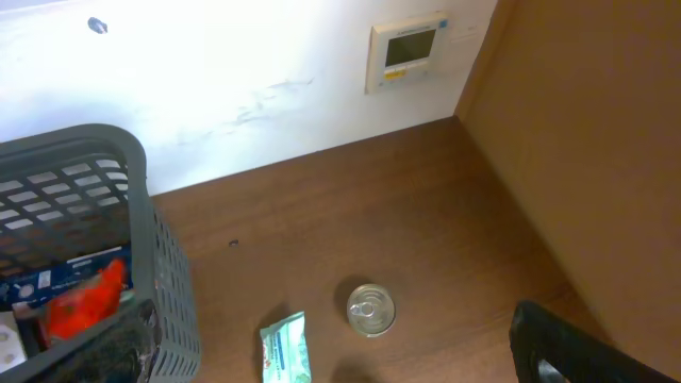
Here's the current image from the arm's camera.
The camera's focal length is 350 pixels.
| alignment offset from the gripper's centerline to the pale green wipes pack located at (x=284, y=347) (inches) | left 3.0, down 13.1 |
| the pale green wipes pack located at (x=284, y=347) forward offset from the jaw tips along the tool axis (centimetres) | 27.7 |
